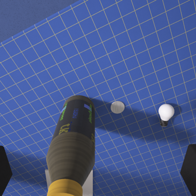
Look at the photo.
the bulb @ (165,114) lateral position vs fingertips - Right by 0.11 metres
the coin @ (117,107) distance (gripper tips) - 0.19 metres
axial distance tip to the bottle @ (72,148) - 0.06 metres
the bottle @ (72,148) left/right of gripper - Left
